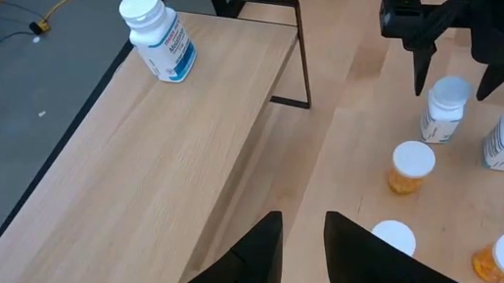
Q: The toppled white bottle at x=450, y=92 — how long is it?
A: Around 8.9 cm.
